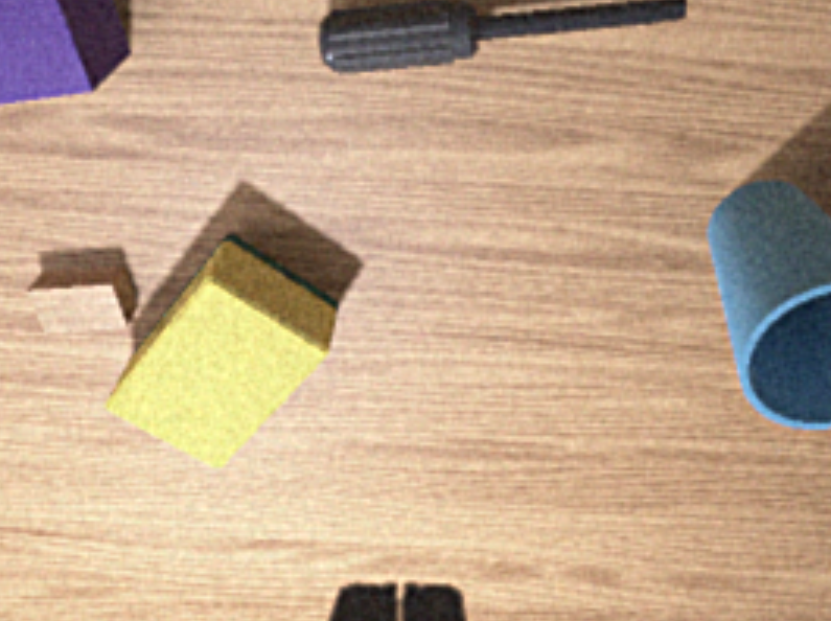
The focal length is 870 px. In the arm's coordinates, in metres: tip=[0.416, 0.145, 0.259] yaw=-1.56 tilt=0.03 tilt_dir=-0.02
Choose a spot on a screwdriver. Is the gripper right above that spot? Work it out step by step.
Screwdriver: pixel (459, 29)
Where the gripper would land: (444, 64)
Offset right in the image ≈ 0.006 m
Offset up in the image ≈ 0.015 m
Image right, in the arm's axes = (cos(yaw), sin(yaw)) = (cos(-1.56), sin(-1.56)) = (0.011, -1.000)
Image up, in the arm's axes = (-sin(yaw), cos(yaw)) = (1.000, 0.011)
Move = offset right × image right + offset up × image up = 0.006 × (0.011, -1.000) + 0.015 × (1.000, 0.011) = (0.015, -0.006) m
New position = tip + move = (0.416, 0.145) + (0.015, -0.006) = (0.431, 0.139) m
Length of the move = √(0.015² + (-0.006)²) = 0.016 m
Lined up (within 0.02 m)? 0.016 < 0.02, so yes
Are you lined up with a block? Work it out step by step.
Block: pixel (4, 32)
Where the gripper would land: (444, 64)
Offset right in the image ≈ -0.149 m
Offset up in the image ≈ 0.021 m
Image right, in the arm's axes = (cos(yaw), sin(yaw)) = (cos(-1.56), sin(-1.56)) = (0.011, -1.000)
Image up, in the arm's axes = (-sin(yaw), cos(yaw)) = (1.000, 0.011)
Move = offset right × image right + offset up × image up = -0.149 × (0.011, -1.000) + 0.021 × (1.000, 0.011) = (0.019, 0.149) m
New position = tip + move = (0.416, 0.145) + (0.019, 0.149) = (0.435, 0.294) m
Length of the move = √(0.019² + 0.149²) = 0.150 m
Lined up (within 0.02 m)? 0.150 ≥ 0.02, so no
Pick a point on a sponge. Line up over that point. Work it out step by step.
Sponge: pixel (227, 352)
Where the gripper would land: (444, 64)
Offset right in the image ≈ -0.094 m
Offset up in the image ≈ -0.120 m
Image right, in the arm's axes = (cos(yaw), sin(yaw)) = (cos(-1.56), sin(-1.56)) = (0.011, -1.000)
Image up, in the arm's axes = (-sin(yaw), cos(yaw)) = (1.000, 0.011)
Move = offset right × image right + offset up × image up = -0.094 × (0.011, -1.000) + (-0.120) × (1.000, 0.011) = (-0.121, 0.093) m
New position = tip + move = (0.416, 0.145) + (-0.121, 0.093) = (0.295, 0.238) m
Length of the move = √((-0.121)² + 0.093²) = 0.153 m
Lined up before the move (within 0.02 m)? 0.153 ≥ 0.02, so no
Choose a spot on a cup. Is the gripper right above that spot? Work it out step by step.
Cup: pixel (823, 337)
Where the gripper would land: (444, 64)
Offset right in the image ≈ 0.152 m
Offset up in the image ≈ -0.100 m
Image right, in the arm's axes = (cos(yaw), sin(yaw)) = (cos(-1.56), sin(-1.56)) = (0.011, -1.000)
Image up, in the arm's axes = (-sin(yaw), cos(yaw)) = (1.000, 0.011)
Move = offset right × image right + offset up × image up = 0.152 × (0.011, -1.000) + (-0.100) × (1.000, 0.011) = (-0.098, -0.153) m
New position = tip + move = (0.416, 0.145) + (-0.098, -0.153) = (0.318, -0.008) m
Length of the move = √((-0.098)² + (-0.153)²) = 0.182 m
Lined up (within 0.02 m)? 0.182 ≥ 0.02, so no
